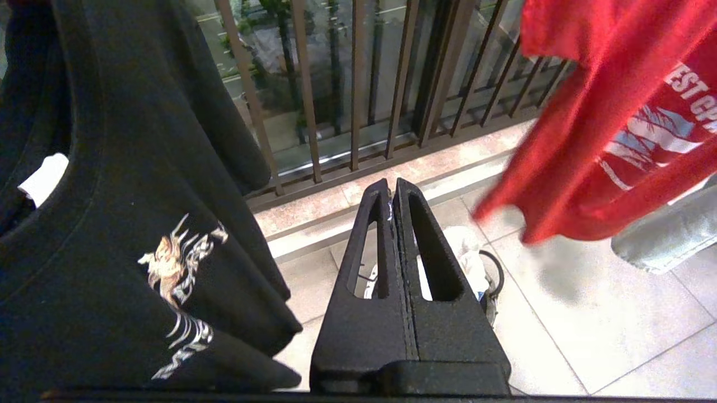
1. What depth does the camera see pixel [341, 200] at?
1191 millimetres
2. Compute the depth of pixel [299, 186] in camera coordinates.
1169 millimetres
3. depth of pixel [285, 258]
1285 millimetres
4. What distance is pixel [536, 69] from the camera at?
1188 millimetres
